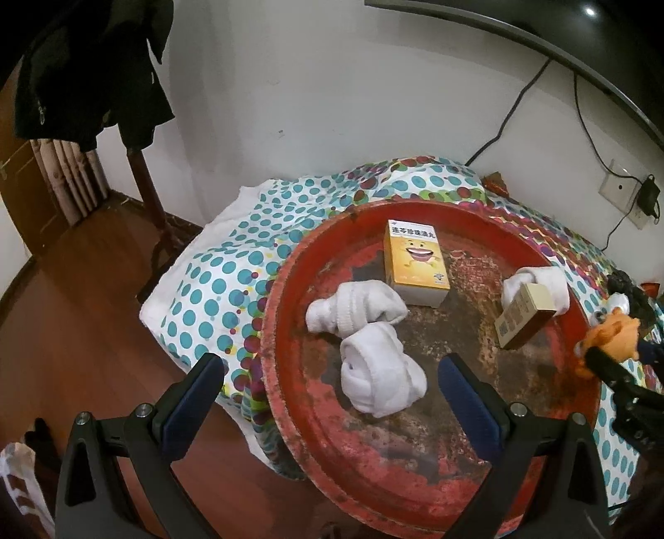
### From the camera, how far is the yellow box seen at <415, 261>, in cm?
21.9 cm.

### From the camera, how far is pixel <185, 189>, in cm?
93.9 cm.

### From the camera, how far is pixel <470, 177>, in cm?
37.4 cm.

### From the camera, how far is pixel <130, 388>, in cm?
68.1 cm.

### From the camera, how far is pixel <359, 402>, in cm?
14.2 cm.

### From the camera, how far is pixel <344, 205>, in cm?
43.9 cm.

